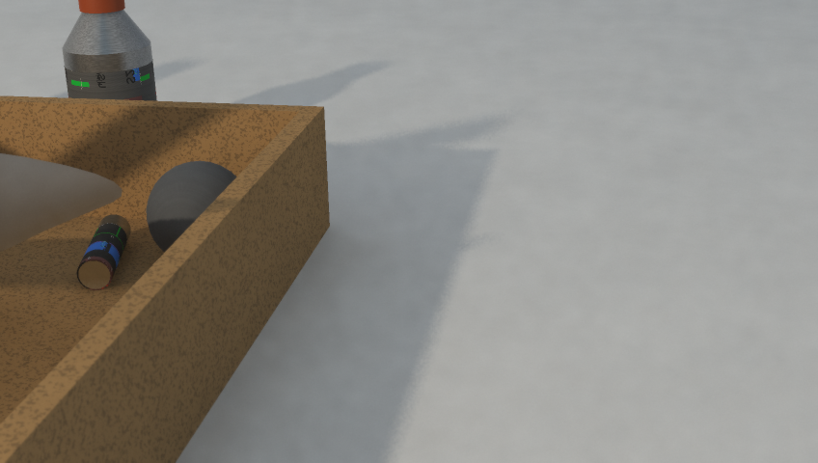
Q: Estimate the distance from the camera to the spot at column 171, row 97. (Unit: cm)
A: Looks like 96.6 centimeters.
Q: depth from camera for the battery at column 104, row 253
(Unit: cm)
A: I'd say 60.3 centimeters.
Q: Estimate the camera's range to the spot at column 7, row 157. (Unit: cm)
A: Depth: 41.2 centimeters.
